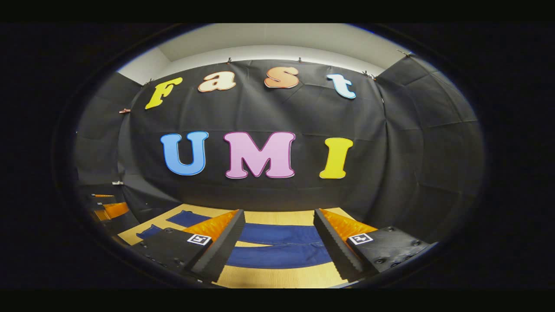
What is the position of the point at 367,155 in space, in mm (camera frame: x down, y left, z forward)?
(-28, -532, 707)

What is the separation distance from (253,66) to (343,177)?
2.859 feet

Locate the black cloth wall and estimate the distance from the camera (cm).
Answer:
(268,194), 72.4 cm

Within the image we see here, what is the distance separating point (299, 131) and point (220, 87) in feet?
1.64

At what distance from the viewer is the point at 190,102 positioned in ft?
1.86

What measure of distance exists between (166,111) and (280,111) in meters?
0.63

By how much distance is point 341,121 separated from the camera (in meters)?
0.66

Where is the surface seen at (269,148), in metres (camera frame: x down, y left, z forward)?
(-0.060, 0.045, 0.663)

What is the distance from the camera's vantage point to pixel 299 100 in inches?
24.67

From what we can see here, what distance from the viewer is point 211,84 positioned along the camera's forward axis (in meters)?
0.58

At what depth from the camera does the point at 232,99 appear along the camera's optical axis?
2.006 feet

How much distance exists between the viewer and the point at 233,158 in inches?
25.95

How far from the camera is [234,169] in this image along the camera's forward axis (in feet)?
2.20

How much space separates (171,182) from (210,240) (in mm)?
796

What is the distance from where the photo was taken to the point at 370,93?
2.139 feet
